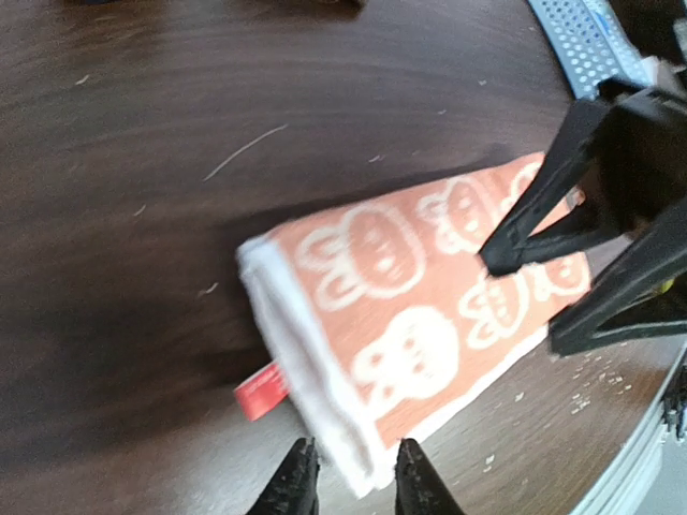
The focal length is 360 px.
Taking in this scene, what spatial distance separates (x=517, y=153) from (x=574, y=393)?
21.8 centimetres

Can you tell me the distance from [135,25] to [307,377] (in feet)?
0.739

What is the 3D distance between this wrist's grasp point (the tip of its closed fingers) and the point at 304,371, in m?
0.059

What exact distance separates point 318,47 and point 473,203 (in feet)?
0.481

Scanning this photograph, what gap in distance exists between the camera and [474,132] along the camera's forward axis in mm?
261

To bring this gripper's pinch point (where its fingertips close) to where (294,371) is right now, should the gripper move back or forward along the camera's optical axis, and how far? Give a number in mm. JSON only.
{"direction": "forward", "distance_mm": 54}

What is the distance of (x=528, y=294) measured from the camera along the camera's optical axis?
23.1cm

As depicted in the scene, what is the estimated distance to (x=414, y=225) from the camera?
0.620 feet

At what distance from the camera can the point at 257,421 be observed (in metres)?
0.156

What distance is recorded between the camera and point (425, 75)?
0.823ft

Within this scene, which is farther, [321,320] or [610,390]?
[610,390]

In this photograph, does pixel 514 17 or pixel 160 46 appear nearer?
pixel 160 46

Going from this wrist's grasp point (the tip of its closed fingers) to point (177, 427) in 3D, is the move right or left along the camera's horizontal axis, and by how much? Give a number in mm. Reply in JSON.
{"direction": "left", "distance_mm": 80}

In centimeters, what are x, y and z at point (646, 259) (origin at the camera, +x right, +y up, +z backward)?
(8.2, 0.3, -7.8)

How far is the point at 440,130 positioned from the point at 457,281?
0.385 feet

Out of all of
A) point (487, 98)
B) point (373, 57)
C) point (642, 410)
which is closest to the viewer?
point (373, 57)

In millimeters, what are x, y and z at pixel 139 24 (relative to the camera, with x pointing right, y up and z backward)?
(-131, 150, -160)

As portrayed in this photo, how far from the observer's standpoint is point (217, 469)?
0.471 feet

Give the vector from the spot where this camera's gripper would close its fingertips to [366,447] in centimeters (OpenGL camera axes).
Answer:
(0.5, -2.6, -5.2)

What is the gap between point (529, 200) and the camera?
116 mm

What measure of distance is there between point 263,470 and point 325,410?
0.160 feet

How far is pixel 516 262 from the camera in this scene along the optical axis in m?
0.126

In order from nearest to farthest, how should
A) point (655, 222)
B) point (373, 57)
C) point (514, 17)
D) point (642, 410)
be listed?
1. point (655, 222)
2. point (373, 57)
3. point (642, 410)
4. point (514, 17)

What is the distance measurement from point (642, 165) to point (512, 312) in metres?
0.131

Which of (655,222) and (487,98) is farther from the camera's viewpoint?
(487,98)

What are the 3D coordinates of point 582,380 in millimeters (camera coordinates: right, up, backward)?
(210, -102, -274)

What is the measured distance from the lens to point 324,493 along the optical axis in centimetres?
16.2
